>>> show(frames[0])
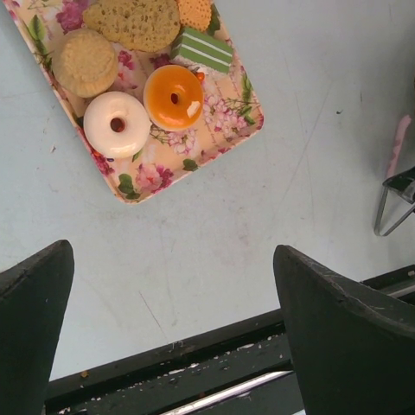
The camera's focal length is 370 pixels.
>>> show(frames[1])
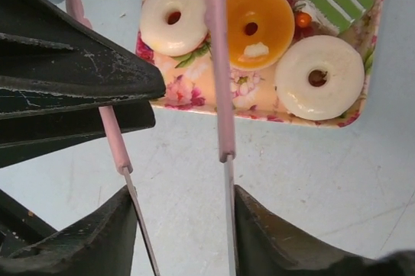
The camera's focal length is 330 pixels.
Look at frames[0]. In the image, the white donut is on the left.
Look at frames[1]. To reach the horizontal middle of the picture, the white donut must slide left.
